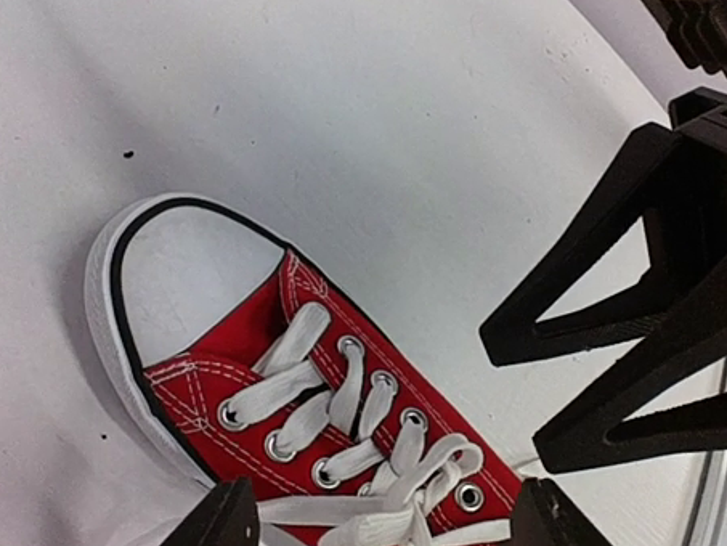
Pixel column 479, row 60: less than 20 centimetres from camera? nope
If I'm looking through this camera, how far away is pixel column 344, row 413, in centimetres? 16.7 centimetres
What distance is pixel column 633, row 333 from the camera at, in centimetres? 15.2 centimetres
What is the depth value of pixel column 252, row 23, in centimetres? 28.3 centimetres
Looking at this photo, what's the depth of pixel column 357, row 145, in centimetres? 28.3 centimetres
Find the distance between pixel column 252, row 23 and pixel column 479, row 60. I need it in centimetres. 18.0 centimetres
